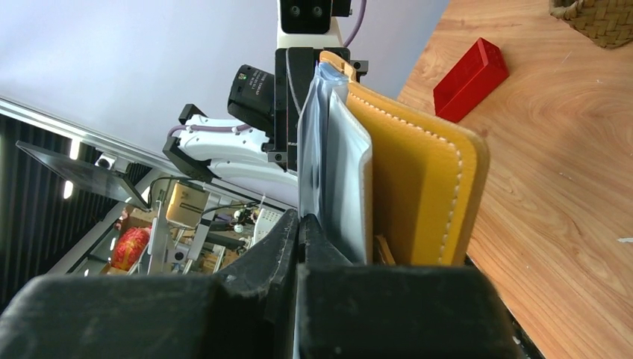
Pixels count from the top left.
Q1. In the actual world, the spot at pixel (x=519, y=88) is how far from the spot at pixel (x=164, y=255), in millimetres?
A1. 813 mm

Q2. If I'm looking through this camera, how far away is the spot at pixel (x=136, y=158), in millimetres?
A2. 808 mm

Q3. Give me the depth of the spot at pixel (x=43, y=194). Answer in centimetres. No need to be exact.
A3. 335 cm

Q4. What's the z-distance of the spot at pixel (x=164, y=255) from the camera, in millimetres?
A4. 806 mm

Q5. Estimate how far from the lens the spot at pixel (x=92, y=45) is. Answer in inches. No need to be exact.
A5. 28 in

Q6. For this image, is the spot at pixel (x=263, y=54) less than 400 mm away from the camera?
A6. No

